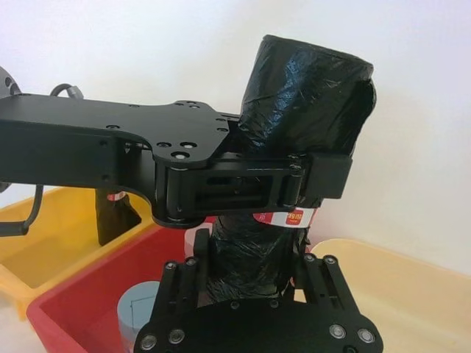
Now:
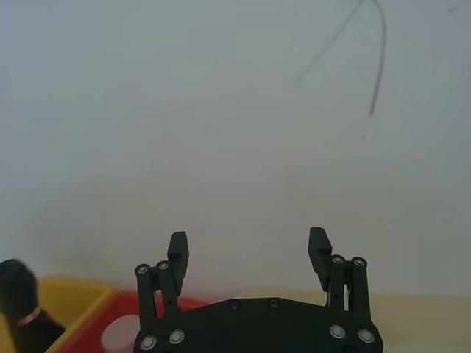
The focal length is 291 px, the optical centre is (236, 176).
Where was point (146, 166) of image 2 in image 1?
hidden
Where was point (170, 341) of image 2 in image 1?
on the gripper
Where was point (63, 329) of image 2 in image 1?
[139, 219]
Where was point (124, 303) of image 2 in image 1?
hidden
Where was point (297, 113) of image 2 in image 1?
out of view
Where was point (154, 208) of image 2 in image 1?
hidden
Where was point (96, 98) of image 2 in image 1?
out of view
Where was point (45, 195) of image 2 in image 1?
[150, 85]
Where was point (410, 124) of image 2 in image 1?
out of view
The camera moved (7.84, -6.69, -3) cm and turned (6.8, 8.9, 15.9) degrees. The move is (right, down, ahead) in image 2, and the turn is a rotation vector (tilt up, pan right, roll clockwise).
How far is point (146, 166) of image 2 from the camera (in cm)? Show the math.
Same point in image 1: hidden, so can't triangulate
Estimated depth ≈ 38.7 cm
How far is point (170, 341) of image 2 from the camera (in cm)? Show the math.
Same point in image 1: it moves with the camera, so can't triangulate
Estimated depth ≈ 9.9 cm
